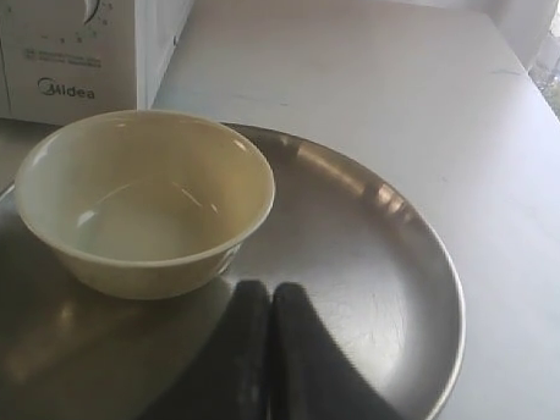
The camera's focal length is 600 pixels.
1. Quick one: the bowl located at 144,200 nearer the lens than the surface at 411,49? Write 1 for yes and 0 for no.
1
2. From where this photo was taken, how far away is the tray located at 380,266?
roughly 14.0 inches
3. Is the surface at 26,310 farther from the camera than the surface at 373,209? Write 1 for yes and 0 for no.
0
